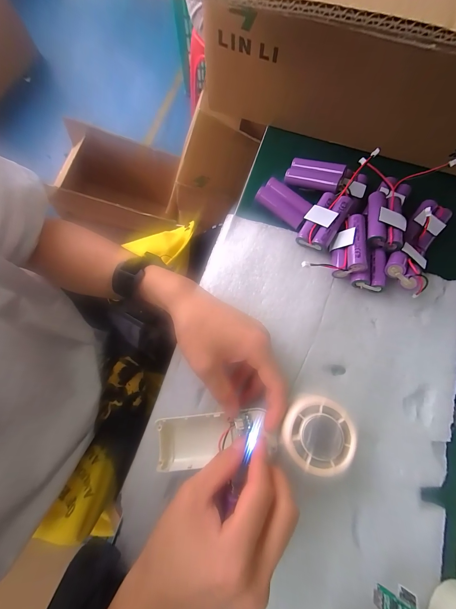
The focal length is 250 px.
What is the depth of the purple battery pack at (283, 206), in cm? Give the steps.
Opposite edges: (259, 188), (303, 220)
True size ≈ 6.5 cm
Apparent size = sqrt((303 - 259)^2 + (220 - 188)^2) = 54 px
Depth = focal length * true size / apparent size = 250 * 6.5 / 54 = 30.1 cm
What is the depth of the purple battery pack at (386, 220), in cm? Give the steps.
Opposite edges: (379, 190), (379, 247)
True size ≈ 6.3 cm
Apparent size = 247 - 190 = 57 px
Depth = focal length * true size / apparent size = 250 * 6.3 / 57 = 27.6 cm
